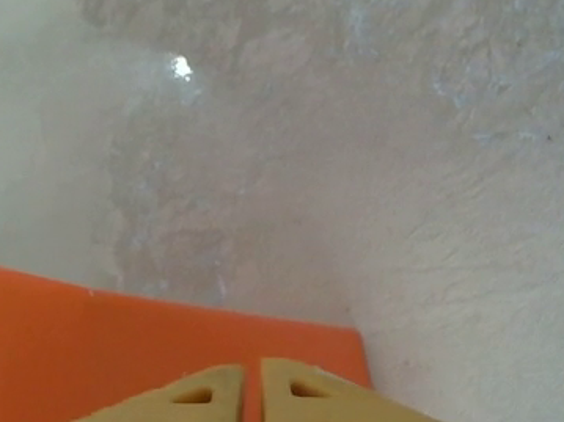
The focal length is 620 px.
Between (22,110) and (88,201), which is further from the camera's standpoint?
(22,110)

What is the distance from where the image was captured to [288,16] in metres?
0.304

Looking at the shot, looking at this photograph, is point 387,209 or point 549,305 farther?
point 387,209

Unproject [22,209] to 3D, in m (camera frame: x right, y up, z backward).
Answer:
(-0.169, 0.001, -0.396)

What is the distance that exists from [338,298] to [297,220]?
4.1 cm

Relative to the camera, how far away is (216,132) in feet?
1.043

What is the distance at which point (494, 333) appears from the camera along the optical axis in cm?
23.2

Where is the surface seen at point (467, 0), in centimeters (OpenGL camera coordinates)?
(7.7, 8.8, -25.6)

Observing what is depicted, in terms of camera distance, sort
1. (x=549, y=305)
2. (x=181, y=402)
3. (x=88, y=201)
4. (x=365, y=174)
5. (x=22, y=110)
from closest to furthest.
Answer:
1. (x=181, y=402)
2. (x=549, y=305)
3. (x=365, y=174)
4. (x=88, y=201)
5. (x=22, y=110)

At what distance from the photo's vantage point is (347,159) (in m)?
0.274

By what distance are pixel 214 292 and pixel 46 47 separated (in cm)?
22.8

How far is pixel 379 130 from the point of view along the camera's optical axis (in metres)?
0.268

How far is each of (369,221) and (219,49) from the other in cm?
13.1

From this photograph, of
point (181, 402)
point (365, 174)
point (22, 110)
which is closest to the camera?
point (181, 402)

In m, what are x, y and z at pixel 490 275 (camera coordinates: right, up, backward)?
(0.077, -0.024, -0.235)

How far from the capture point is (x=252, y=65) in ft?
1.024

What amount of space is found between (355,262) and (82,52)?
0.239m

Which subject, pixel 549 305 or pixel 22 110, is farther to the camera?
pixel 22 110

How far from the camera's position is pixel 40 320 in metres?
0.137

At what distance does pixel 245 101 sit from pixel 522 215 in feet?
0.472

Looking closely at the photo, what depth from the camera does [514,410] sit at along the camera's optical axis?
0.225m

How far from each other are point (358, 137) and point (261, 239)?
6.6 centimetres

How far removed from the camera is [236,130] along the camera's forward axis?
31.0 centimetres
